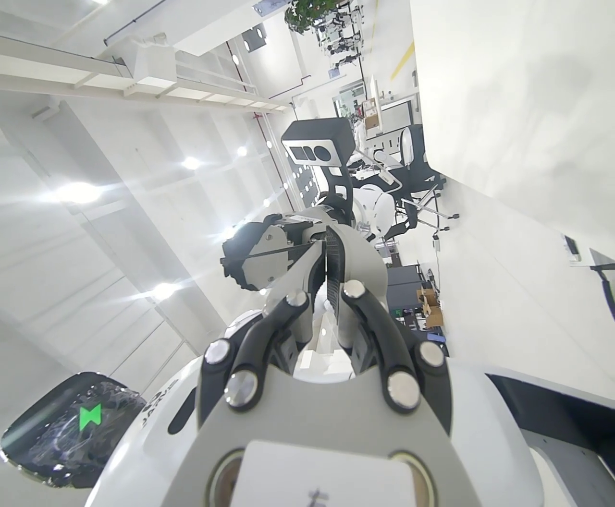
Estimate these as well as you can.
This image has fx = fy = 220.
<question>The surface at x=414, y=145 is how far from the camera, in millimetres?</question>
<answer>Maybe 2585 mm.</answer>
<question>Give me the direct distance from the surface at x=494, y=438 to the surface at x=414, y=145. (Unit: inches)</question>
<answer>Around 112.1 in.</answer>
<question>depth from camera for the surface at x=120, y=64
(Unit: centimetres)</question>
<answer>Estimated at 390.4 cm.</answer>
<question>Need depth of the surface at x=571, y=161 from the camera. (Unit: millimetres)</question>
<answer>Depth: 174 mm.</answer>
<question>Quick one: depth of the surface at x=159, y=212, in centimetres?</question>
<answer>The surface at x=159, y=212 sits about 430.4 cm away.</answer>
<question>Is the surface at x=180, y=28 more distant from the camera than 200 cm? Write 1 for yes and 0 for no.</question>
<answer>1</answer>
